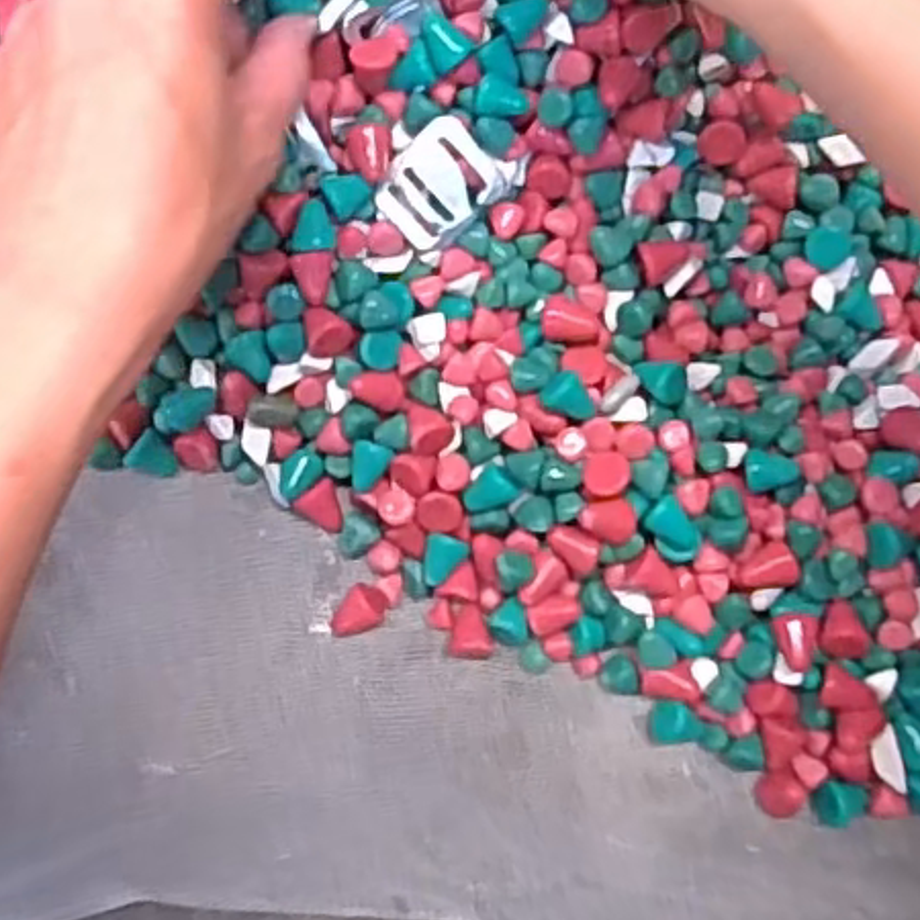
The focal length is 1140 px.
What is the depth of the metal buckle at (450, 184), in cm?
35.0
